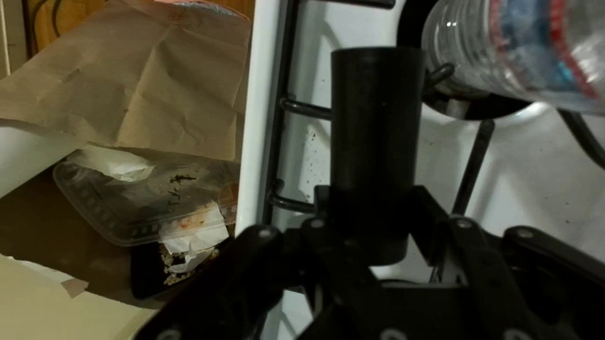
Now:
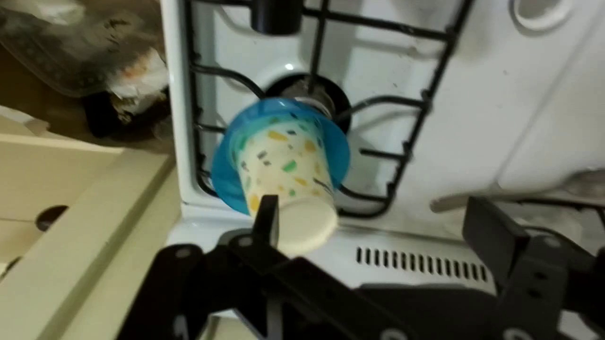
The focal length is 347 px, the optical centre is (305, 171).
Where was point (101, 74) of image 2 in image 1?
[156, 224]
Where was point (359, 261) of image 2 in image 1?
out of view
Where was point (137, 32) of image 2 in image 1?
[201, 183]
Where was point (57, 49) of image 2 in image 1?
[118, 198]
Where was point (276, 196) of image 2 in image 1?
moved
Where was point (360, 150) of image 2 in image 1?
out of view
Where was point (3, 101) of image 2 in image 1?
[47, 257]
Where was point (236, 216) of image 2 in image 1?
out of view
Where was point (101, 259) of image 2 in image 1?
out of view
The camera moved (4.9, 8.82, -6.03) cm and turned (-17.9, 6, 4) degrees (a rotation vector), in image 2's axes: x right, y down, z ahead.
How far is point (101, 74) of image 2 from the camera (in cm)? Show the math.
Same point in image 1: (156, 224)
Lens distortion: small
With the camera's turn undone = (156, 224) rotated by (17.9, -6, -4) degrees = (112, 127)
Disparity in y = 127 − 74 = 53 px
Pixels from centre = 127 − 171 = -44 px
Depth = (focal length × move down − pixels from centre × move ahead) ÷ disparity = (347 × 8.82 − (-44) × (-6.03)) ÷ 53 = (3060.54 − 265.32) ÷ 53 = 2795.22 ÷ 53 = 52.7 cm
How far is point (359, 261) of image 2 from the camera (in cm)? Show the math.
Same point in image 1: out of view, so can't triangulate
Depth ≈ 40.9 cm
